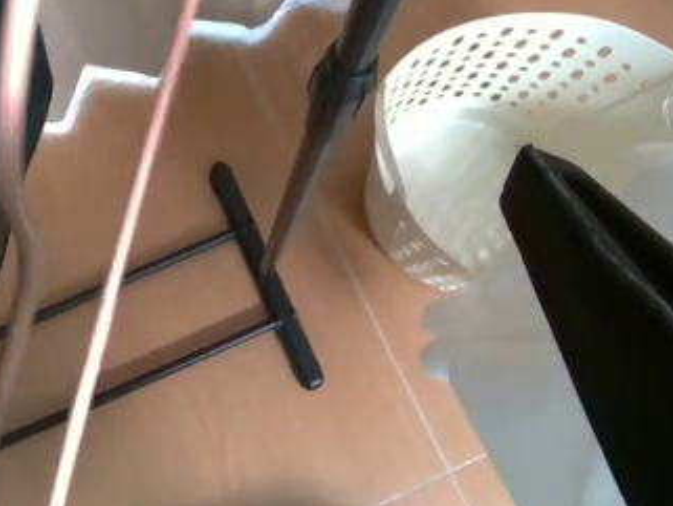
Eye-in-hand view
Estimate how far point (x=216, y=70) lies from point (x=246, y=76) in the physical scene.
It's about 5.7 centimetres.

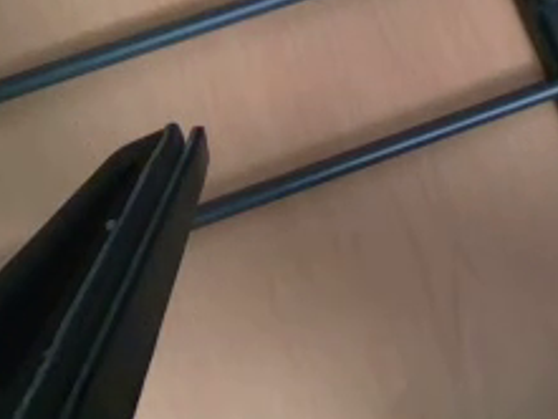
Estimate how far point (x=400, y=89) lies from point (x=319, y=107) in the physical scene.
It's about 7.4 centimetres.

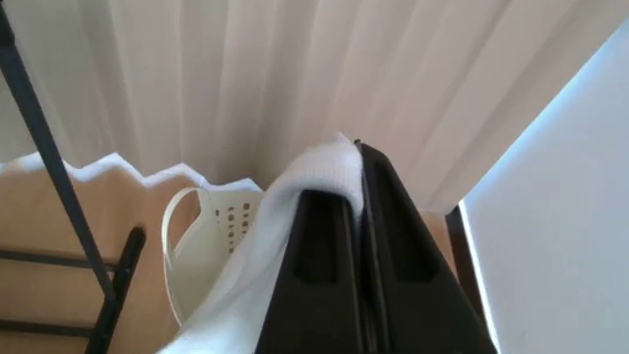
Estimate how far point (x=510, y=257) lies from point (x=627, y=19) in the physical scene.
It's about 58.9 centimetres.

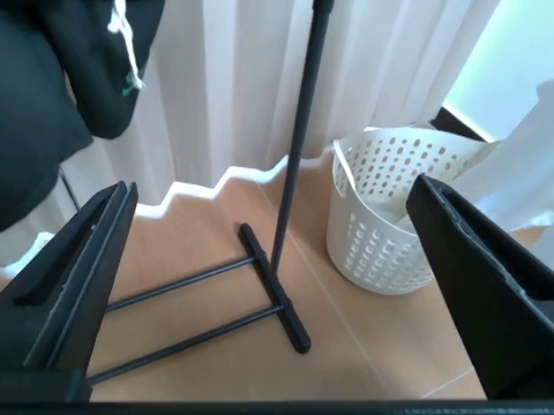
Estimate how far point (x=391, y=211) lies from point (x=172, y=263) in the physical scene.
It's about 69.6 centimetres.

